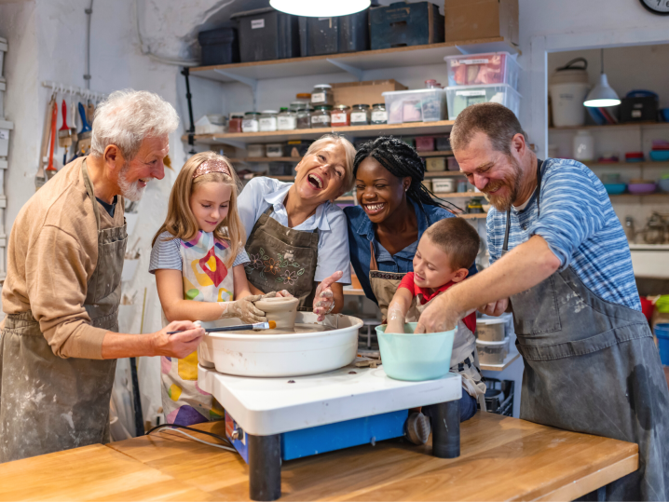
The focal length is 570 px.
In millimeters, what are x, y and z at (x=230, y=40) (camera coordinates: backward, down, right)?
(-4113, -1509, -745)

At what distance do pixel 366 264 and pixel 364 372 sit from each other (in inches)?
33.3

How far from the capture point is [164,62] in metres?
4.22

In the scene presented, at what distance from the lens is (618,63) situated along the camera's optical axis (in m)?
6.16

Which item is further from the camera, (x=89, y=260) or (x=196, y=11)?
(x=196, y=11)

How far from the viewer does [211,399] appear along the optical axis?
73.0 inches

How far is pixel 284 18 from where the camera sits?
3908 millimetres

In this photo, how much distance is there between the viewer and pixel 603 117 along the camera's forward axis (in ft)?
19.7

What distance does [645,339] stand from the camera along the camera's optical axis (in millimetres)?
1532

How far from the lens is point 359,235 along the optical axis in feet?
7.40

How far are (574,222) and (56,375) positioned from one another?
1556mm

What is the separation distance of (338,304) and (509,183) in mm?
824

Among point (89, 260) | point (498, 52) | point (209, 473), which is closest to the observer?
point (209, 473)

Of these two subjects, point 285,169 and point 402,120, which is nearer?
point 402,120

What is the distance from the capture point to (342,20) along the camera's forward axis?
372 centimetres

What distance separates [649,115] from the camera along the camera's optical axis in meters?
5.77

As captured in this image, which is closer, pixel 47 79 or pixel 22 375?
pixel 22 375

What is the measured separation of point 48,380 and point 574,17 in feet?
11.6

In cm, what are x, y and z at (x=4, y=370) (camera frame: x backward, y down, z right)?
(-181, 38, -104)

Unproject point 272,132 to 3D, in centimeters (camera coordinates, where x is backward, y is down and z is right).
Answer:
(-399, -82, -43)

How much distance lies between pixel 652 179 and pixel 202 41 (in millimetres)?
4556

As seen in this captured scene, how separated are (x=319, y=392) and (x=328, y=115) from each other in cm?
287

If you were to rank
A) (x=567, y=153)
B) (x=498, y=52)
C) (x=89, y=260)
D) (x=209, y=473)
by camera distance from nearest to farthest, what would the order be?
(x=209, y=473) < (x=89, y=260) < (x=498, y=52) < (x=567, y=153)
